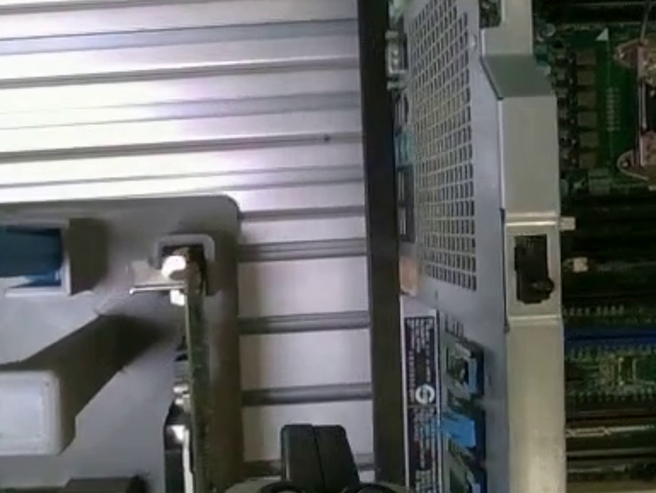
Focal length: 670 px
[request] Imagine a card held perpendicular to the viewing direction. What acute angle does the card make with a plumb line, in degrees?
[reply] 84
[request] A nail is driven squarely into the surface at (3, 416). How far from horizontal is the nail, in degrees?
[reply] 89
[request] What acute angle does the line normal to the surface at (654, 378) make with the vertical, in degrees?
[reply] 1
